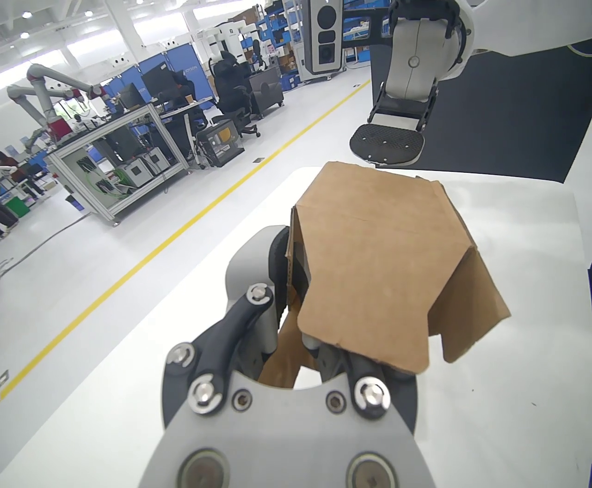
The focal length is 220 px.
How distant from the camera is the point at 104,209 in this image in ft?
7.513

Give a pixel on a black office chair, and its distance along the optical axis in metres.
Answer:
(233, 93), 3.135 metres

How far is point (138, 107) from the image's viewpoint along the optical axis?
2.392 metres

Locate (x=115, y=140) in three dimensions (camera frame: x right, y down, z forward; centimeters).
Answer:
(-217.8, -132.8, 264.5)

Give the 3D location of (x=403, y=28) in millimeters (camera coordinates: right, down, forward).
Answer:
(90, -169, 158)

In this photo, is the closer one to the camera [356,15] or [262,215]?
[356,15]

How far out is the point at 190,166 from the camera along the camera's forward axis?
120.61 inches

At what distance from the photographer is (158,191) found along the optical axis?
9.258 ft

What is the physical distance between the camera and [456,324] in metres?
0.088

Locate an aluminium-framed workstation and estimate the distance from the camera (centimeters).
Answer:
[115,152], 266.0 centimeters

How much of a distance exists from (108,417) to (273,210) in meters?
0.483

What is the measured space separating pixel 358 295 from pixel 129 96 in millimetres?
4000

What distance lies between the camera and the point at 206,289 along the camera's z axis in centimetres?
42.8

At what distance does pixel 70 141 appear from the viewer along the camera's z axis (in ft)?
6.616

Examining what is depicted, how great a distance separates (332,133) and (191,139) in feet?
5.706

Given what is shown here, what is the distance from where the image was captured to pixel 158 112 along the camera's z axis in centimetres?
259.9

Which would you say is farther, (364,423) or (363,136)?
(363,136)

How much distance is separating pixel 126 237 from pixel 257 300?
2.628 meters

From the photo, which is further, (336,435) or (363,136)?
(363,136)
